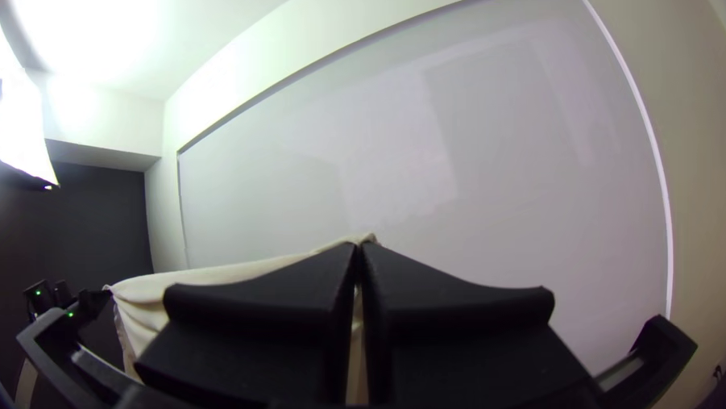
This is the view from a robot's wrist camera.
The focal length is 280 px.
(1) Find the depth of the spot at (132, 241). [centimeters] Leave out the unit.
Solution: 130.4
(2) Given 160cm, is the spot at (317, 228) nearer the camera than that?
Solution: yes
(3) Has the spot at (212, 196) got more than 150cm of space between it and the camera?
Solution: no
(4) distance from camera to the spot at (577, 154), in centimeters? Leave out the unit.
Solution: 53.6
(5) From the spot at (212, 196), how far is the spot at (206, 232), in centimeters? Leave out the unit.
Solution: 16.5
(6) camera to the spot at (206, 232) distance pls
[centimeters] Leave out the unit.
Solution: 106.4
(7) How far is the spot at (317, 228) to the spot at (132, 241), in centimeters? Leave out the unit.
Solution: 142.7
